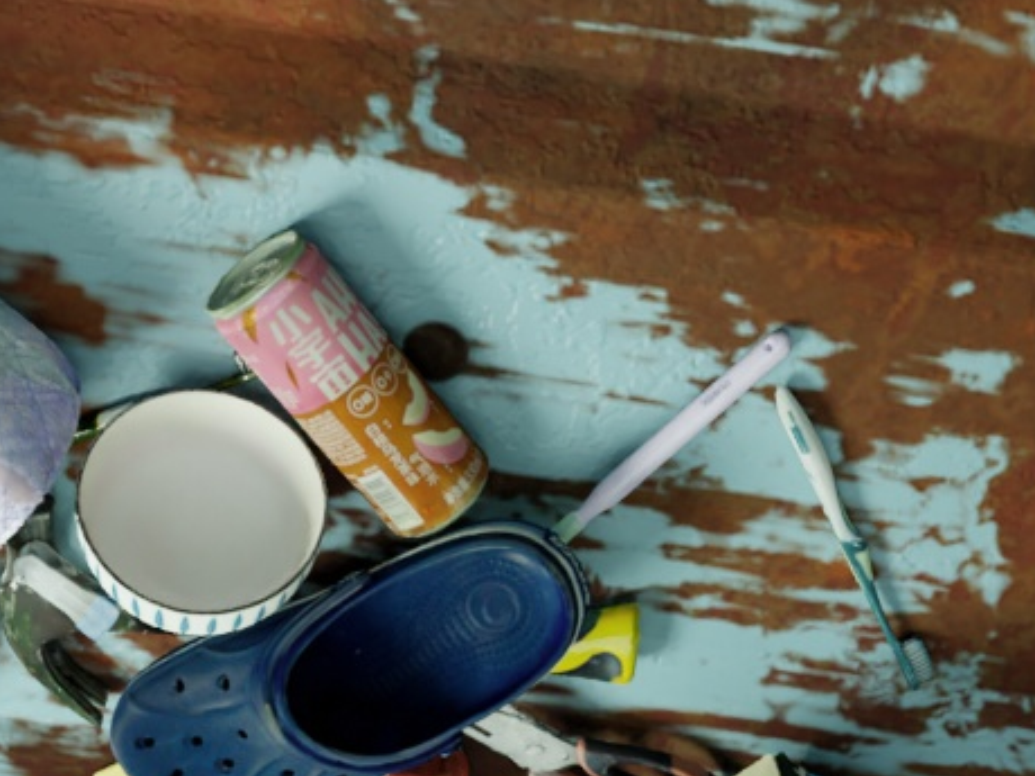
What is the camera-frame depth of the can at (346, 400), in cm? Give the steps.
Edge pixels: (240, 259), (460, 517)
Actual size parallel to the image plane ≈ 15.6 cm
Size in pixels = √((460 - 240)² + (517 - 259)²) = 339 px
Focal length ≈ 2060 px
Distance from the camera = focal length · actual size / size in pixels = 2060 · 15.6 / 339 = 94.8 cm
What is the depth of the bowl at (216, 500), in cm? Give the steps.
Edge pixels: (75, 510), (327, 510)
Actual size parallel to the image plane ≈ 11.9 cm
Size in pixels = 327 - 75 = 252 px
Distance from the camera = focal length · actual size / size in pixels = 2060 · 11.9 / 252 = 97.3 cm
